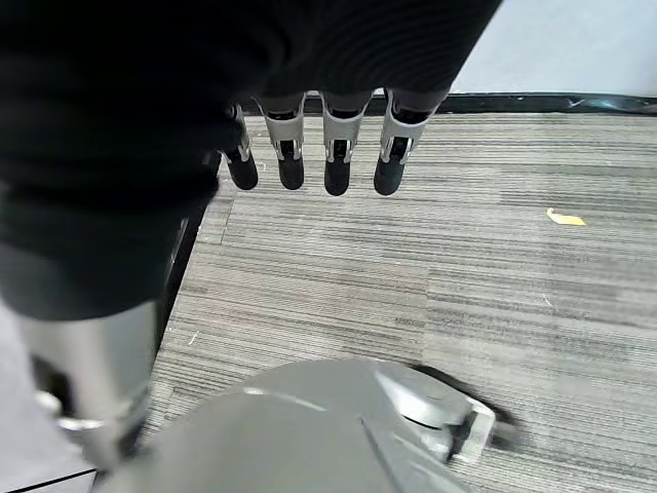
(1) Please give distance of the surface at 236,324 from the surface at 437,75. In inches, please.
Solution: 27.5 inches
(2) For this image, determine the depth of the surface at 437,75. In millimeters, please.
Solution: 71 millimeters
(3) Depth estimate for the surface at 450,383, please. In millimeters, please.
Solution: 578 millimeters
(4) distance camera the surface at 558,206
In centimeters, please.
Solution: 64.2 centimeters
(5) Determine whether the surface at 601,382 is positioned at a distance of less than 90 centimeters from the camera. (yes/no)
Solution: yes
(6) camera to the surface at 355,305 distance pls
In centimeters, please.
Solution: 66.9 centimeters
